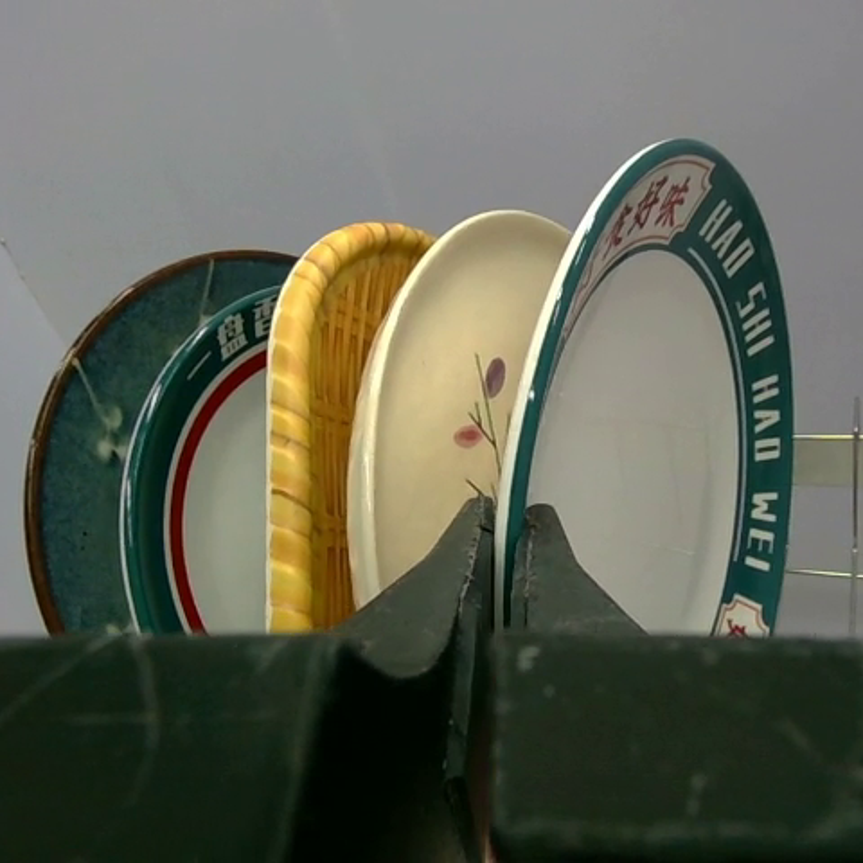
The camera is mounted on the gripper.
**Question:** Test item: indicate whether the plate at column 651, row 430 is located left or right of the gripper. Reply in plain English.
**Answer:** To center on the plate at column 651, row 430, the arm must translate right.

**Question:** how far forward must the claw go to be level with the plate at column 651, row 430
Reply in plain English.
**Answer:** To be level with the plate at column 651, row 430, the gripper must still advance 5.9 cm.

